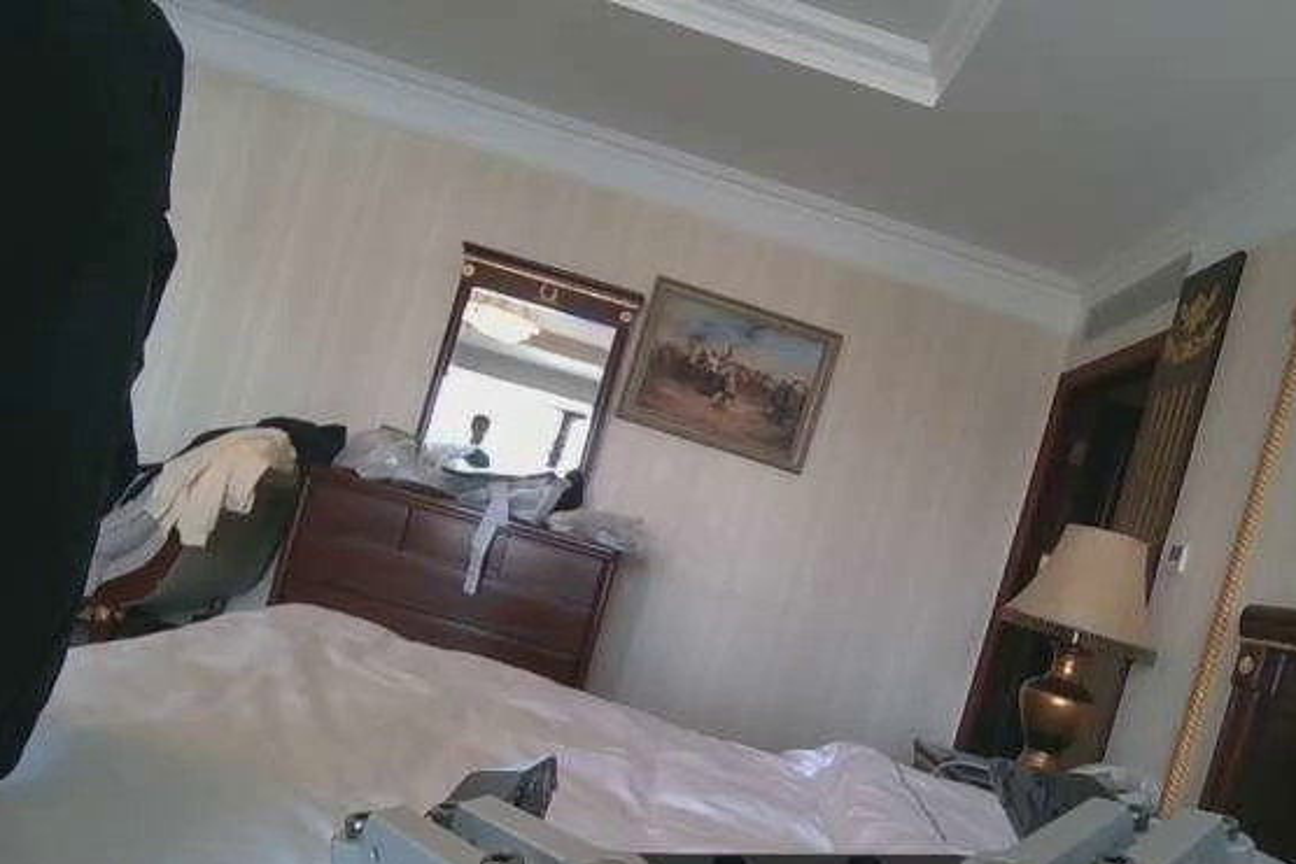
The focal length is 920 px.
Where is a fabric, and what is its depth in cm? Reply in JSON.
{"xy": [210, 478], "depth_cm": 292.8}
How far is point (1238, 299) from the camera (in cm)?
271.0
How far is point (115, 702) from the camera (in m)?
0.991
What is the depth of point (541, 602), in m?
3.311
